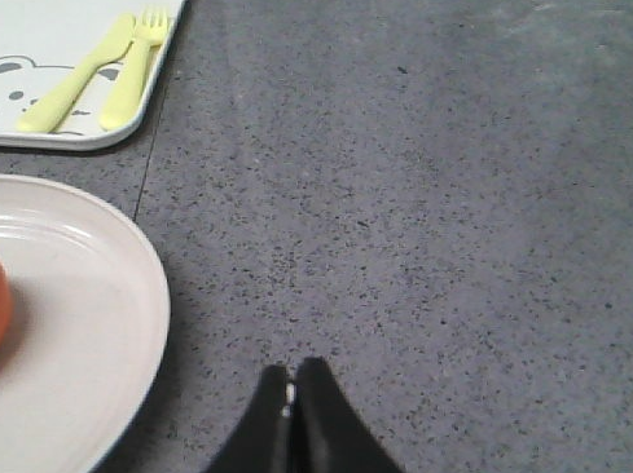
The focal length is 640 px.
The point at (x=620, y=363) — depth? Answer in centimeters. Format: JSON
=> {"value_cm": 29.3}
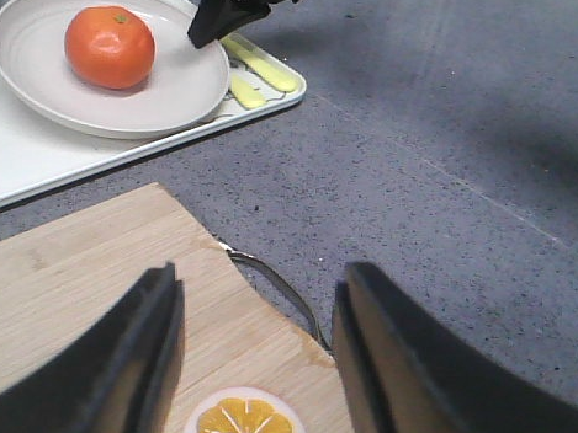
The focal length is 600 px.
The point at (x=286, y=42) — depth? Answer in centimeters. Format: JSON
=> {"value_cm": 64.6}
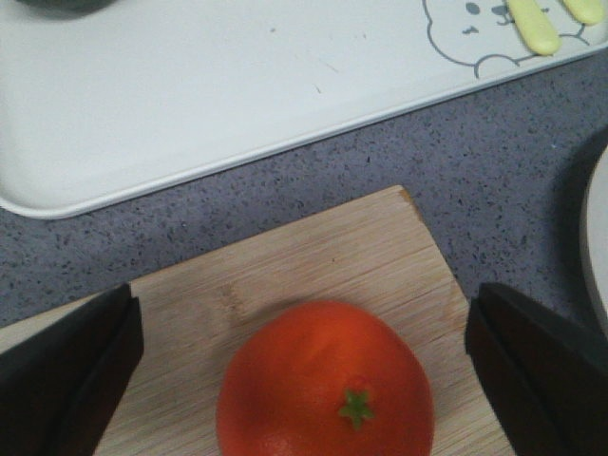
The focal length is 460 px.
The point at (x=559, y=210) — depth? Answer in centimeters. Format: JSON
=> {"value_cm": 25.2}
